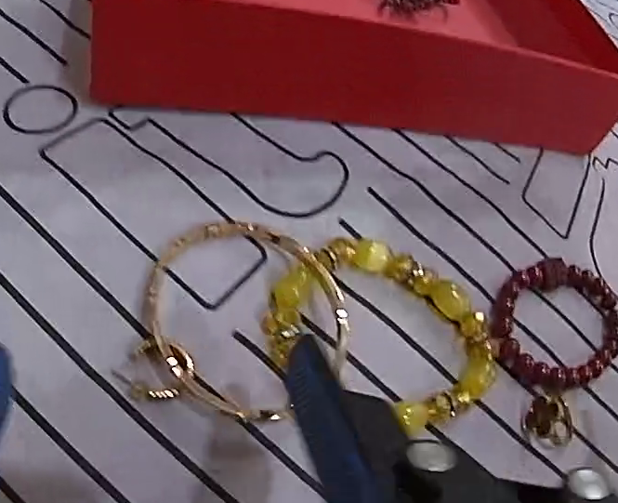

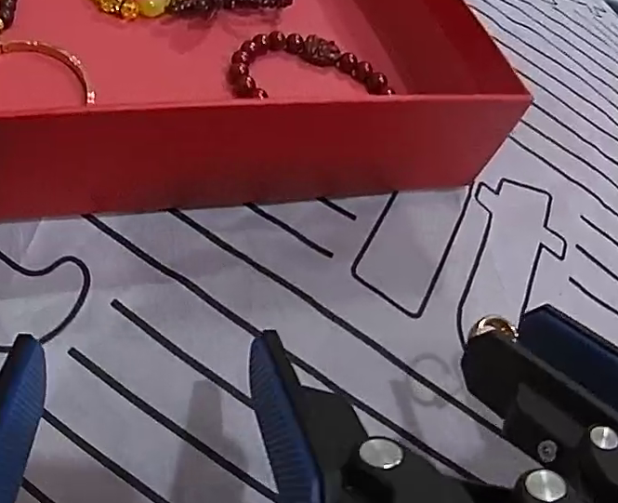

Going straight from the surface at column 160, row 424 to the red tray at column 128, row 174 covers 0.070 meters.
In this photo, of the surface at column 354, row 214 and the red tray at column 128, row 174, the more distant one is the surface at column 354, row 214.
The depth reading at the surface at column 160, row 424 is 0.146 meters.
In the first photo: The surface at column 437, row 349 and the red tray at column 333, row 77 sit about 0.097 meters from each other.
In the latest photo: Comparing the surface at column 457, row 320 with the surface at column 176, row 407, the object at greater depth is the surface at column 457, row 320.
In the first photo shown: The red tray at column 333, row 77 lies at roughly 0.192 meters from the camera.
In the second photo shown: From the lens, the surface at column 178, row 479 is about 0.140 meters away.
